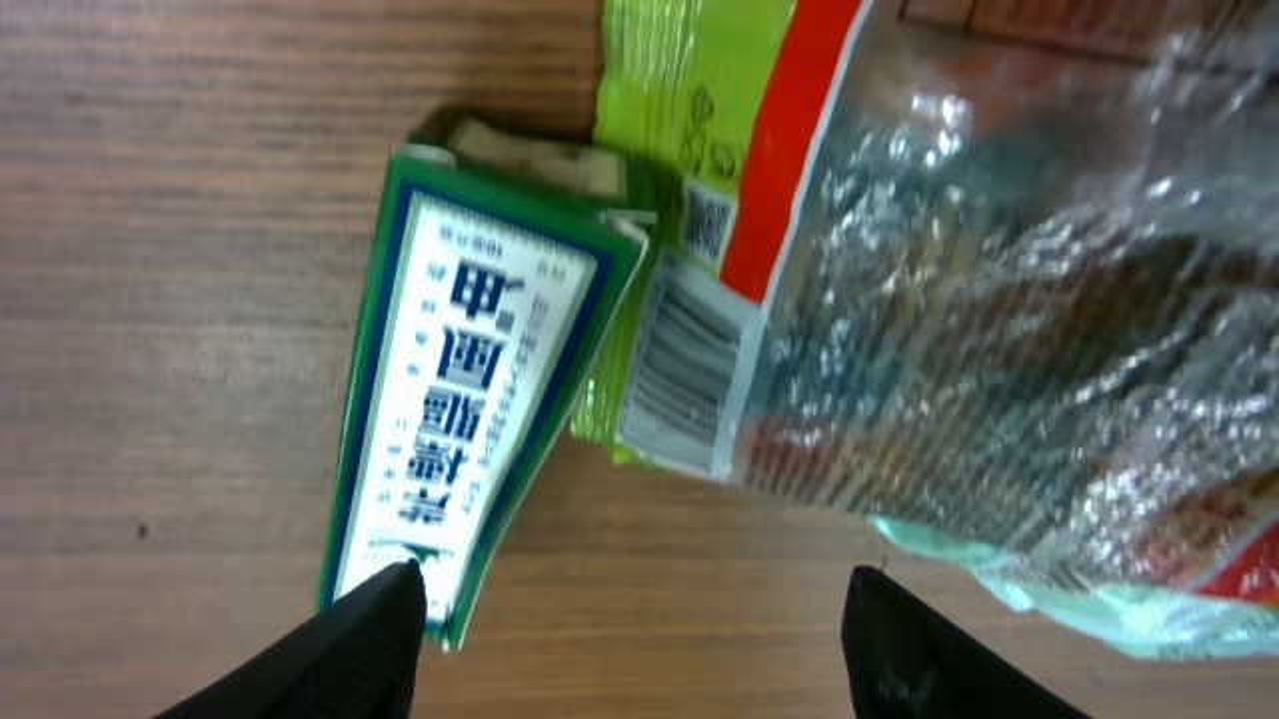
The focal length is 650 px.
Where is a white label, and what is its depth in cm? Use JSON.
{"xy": [490, 282], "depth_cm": 8.4}
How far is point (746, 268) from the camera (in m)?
0.087
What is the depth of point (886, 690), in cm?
8.0
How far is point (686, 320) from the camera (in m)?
0.096
